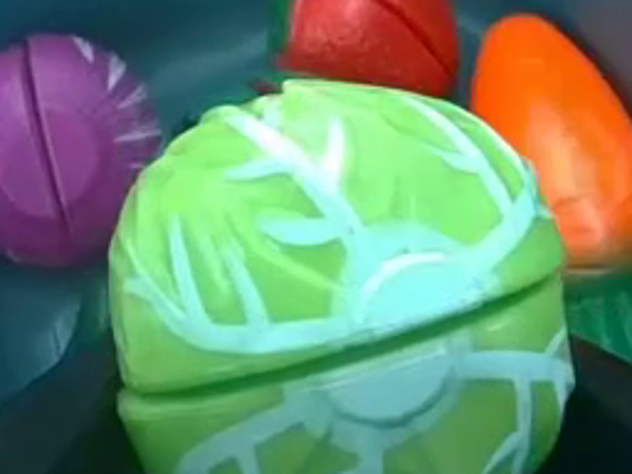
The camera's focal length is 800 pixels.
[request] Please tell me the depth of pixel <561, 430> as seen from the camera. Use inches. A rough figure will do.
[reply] About 3 inches from the camera.
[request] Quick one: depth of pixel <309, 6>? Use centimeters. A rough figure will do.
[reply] It's roughly 18 centimeters from the lens.
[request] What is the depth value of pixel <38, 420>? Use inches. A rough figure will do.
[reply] It's 3 inches away.
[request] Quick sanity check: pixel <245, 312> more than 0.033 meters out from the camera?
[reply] Yes.
